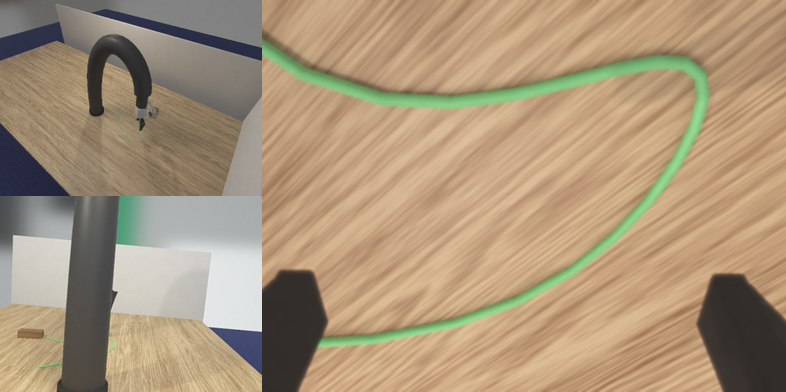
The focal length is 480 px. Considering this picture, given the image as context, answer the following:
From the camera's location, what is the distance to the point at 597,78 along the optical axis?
129mm

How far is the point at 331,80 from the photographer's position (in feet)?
0.421

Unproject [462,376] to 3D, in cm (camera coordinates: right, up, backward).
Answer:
(-2.6, -7.6, -20.4)

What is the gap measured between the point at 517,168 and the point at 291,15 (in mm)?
72

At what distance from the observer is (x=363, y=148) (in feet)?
0.470

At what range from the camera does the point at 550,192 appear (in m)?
0.153

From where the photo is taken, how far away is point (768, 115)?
140 mm

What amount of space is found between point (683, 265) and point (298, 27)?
0.141 metres

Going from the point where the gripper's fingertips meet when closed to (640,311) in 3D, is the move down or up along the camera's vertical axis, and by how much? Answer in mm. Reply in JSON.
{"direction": "down", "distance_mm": 28}

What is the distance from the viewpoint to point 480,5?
0.398ft

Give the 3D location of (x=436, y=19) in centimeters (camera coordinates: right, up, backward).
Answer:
(-2.2, 4.5, -12.3)

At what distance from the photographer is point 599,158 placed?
0.147 metres

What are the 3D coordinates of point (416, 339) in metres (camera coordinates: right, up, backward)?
(-0.042, -0.057, -0.191)

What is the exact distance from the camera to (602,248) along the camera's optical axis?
0.532 feet

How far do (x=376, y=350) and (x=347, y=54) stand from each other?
0.119m

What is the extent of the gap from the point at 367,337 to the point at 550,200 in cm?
9.2

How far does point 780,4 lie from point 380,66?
0.345 ft

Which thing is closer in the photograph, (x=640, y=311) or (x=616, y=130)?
(x=616, y=130)

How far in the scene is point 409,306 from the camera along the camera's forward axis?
0.180 meters

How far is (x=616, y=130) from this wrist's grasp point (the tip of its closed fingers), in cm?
7.7

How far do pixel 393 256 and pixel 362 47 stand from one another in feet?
0.235
